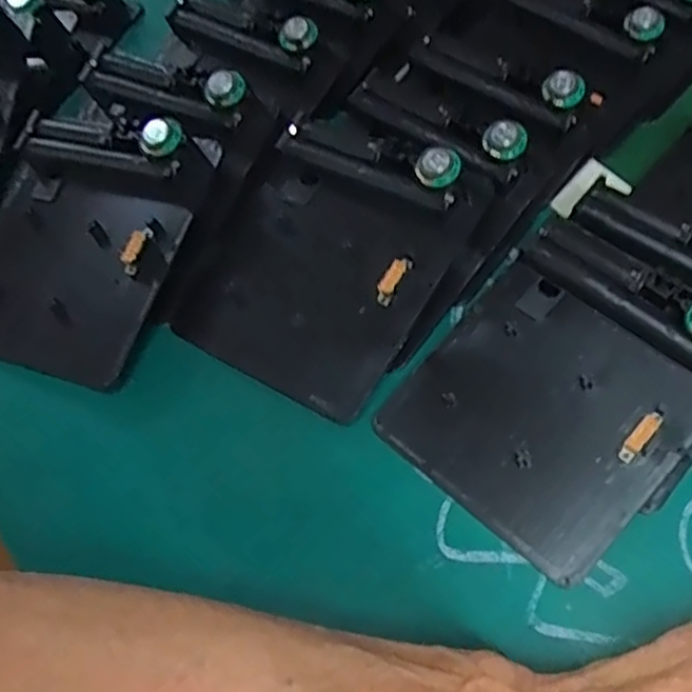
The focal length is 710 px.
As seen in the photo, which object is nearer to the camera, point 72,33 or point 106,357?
point 106,357

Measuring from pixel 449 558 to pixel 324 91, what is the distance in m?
0.254

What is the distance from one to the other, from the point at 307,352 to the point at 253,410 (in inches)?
1.38

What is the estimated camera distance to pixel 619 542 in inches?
10.46

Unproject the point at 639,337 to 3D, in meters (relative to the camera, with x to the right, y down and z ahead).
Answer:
(0.123, -0.003, 0.287)

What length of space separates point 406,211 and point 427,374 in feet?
0.245

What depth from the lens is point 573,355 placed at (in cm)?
29.5

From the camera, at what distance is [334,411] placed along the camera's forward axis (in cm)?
31.1

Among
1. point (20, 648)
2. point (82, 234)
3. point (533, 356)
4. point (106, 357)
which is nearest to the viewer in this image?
point (20, 648)

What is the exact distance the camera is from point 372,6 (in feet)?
1.360

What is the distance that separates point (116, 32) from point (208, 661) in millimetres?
405

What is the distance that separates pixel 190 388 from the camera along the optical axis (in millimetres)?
326

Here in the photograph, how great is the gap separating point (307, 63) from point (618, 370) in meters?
0.228

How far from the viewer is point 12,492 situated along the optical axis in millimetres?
324

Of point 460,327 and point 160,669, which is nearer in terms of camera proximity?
point 160,669

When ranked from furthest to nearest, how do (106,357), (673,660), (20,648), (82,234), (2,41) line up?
(2,41)
(82,234)
(106,357)
(20,648)
(673,660)

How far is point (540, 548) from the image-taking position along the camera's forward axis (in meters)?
0.270

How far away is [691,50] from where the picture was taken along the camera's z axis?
40.2cm

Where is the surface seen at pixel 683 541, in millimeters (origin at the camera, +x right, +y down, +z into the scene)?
(133, 77, 263)

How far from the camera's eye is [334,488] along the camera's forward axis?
0.295m

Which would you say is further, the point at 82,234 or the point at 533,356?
the point at 82,234

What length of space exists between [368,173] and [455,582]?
19.0 cm

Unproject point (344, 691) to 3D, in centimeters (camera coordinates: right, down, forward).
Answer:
(0.0, 10.8, 21.4)
